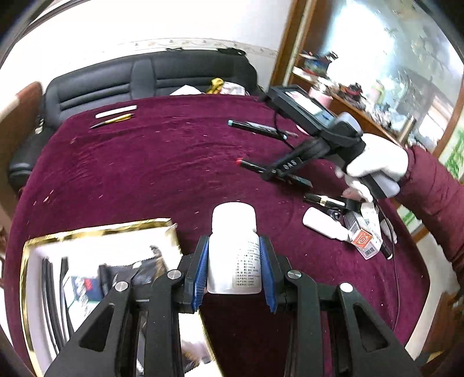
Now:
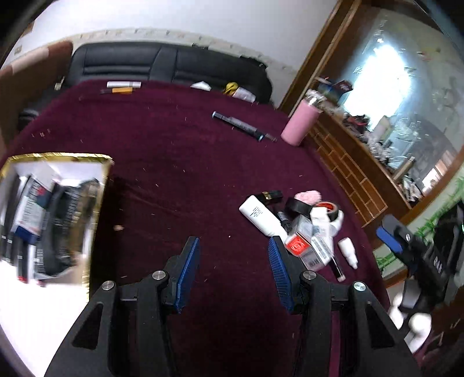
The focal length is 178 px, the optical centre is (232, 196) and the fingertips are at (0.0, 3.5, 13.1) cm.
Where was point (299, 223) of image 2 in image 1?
[356, 219]
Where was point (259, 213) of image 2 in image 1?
[322, 222]
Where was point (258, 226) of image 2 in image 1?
[324, 233]
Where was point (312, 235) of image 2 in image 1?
[368, 227]
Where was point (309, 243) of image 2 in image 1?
[371, 234]
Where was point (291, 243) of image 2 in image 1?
[357, 239]
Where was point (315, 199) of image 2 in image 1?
[359, 193]
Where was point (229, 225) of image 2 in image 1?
[301, 243]
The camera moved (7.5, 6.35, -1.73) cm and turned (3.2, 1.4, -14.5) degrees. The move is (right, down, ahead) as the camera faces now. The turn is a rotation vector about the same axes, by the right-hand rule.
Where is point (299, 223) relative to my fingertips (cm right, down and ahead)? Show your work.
Same point in image 1: (356, 219)
Lens distortion: too large to triangulate
Estimated depth ≈ 24.3 cm
Right of the camera ≈ 9.7 cm
Down from the camera ≈ 3.8 cm
Offset = (right, down, depth) - fingertips = (9.7, 3.8, 24.3) - (0.0, 3.5, 13.1) = (9.7, 0.3, 11.2) cm
If I closed now, would that point be between the fingertips? no
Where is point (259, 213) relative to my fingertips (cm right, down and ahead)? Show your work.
Same point in image 1: (322, 222)
Lens distortion: too large to triangulate
Estimated depth ≈ 24.6 cm
Right of the camera ≈ 3.9 cm
Down from the camera ≈ 2.4 cm
Offset = (right, down, depth) - fingertips = (3.9, 2.4, 24.6) - (0.0, 3.5, 13.1) = (3.9, -1.1, 11.5) cm
If I closed now, would that point be between the fingertips? no
